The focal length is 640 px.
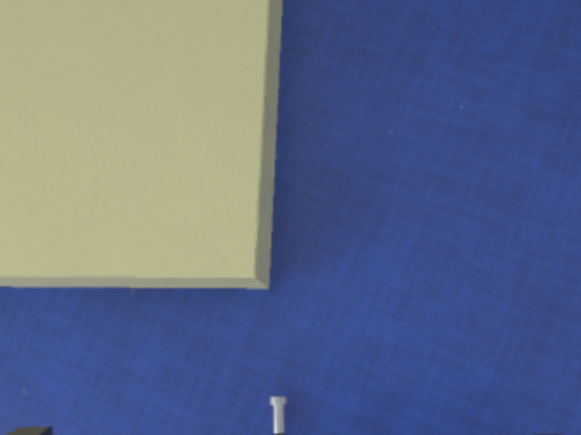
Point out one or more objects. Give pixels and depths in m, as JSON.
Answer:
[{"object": "box", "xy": [41, 109], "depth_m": 0.314}, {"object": "bolt", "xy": [278, 432], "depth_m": 0.271}]

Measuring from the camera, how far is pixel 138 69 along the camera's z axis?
1.017ft

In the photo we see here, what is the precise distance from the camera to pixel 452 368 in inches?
10.67

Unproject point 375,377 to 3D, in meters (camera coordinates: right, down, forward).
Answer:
(0.038, 0.071, 0.276)

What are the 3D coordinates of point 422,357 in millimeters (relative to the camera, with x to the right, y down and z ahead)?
(58, 62, 275)

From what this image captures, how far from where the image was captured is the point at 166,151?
295 millimetres

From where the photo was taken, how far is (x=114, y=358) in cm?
30.1

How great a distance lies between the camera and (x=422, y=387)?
10.68 inches

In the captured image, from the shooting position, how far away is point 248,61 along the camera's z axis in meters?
0.30

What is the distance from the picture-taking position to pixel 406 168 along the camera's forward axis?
11.84 inches

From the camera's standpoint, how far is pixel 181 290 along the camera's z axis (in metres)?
0.30
